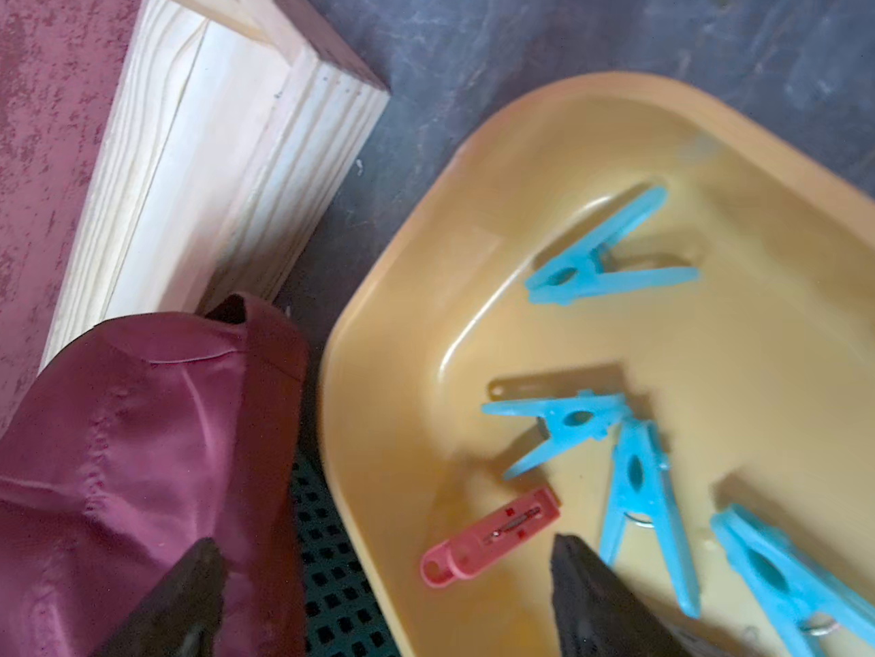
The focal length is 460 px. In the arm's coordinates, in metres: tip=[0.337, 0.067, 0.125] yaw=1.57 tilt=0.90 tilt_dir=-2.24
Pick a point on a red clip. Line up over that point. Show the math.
Red clip: at (489, 533)
Spot straight below the gripper: (589, 460)
Offset right in the picture: about -0.020 m
Offset up in the picture: about -0.020 m
Picture right, in the arm's axes = (cos(yaw), sin(yaw)) = (cos(1.57), sin(1.57)) = (0.001, 1.000)
Picture up, in the arm's axes = (-sin(yaw), cos(yaw)) = (-1.000, 0.001)
Move = offset right * picture right + offset up * picture up = -0.020 * (0.001, 1.000) + (-0.020) * (-1.000, 0.001) = (0.020, -0.020) m
Target = tip + move = (0.337, 0.067) + (0.020, -0.020) = (0.357, 0.047) m
Length of the move = sqrt(0.020^2 + (-0.020)^2) = 0.028 m
Lined up before the move (within 0.02 m)? 0.028 >= 0.02, so no
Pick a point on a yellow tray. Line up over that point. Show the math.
Yellow tray: at (798, 400)
Spot straight below the gripper: (589, 460)
Offset right in the picture: about 0.059 m
Offset up in the picture: about 0.027 m
Picture right, in the arm's axes = (cos(yaw), sin(yaw)) = (cos(1.57), sin(1.57)) = (0.001, 1.000)
Picture up, in the arm's axes = (-sin(yaw), cos(yaw)) = (-1.000, 0.001)
Move = offset right * picture right + offset up * picture up = 0.059 * (0.001, 1.000) + 0.027 * (-1.000, 0.001) = (-0.027, 0.059) m
Target = tip + move = (0.337, 0.067) + (-0.027, 0.059) = (0.310, 0.126) m
Length of the move = sqrt((-0.027)^2 + 0.059^2) = 0.065 m
Lined up before the move (within 0.02 m)? 0.065 >= 0.02, so no
